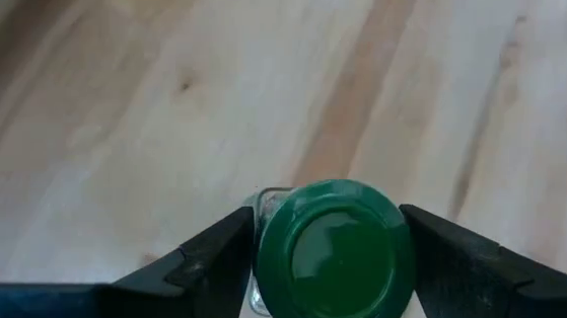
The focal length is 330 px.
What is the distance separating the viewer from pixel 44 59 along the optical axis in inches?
6.85

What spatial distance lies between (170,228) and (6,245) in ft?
0.244

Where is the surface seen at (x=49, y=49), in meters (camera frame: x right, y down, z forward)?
(-0.123, -0.058, 0.175)

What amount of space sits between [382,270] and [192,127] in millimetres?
138

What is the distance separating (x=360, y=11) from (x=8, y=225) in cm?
23.9

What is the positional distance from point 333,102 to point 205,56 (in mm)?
84

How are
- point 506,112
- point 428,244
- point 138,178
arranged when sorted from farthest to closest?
point 506,112 > point 138,178 > point 428,244

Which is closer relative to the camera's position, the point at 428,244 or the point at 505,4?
the point at 428,244

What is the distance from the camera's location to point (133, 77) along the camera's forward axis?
184mm

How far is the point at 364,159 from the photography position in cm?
21.2

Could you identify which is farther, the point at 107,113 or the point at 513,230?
the point at 513,230

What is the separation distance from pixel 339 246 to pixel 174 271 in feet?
0.132

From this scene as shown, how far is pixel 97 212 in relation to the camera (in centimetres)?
17.0

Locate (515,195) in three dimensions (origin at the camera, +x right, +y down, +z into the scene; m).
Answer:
(0.173, 0.028, 0.238)

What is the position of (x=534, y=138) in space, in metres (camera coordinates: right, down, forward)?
(0.197, -0.016, 0.251)

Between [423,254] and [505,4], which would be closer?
[423,254]

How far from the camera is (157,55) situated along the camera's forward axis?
0.189 m

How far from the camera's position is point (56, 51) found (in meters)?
0.176

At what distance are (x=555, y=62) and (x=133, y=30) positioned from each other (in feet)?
1.063

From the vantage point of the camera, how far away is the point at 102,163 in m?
0.174

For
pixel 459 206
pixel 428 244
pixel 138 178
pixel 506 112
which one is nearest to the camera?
pixel 428 244

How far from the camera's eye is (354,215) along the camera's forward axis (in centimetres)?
8.4

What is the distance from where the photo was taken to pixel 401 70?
22.9cm
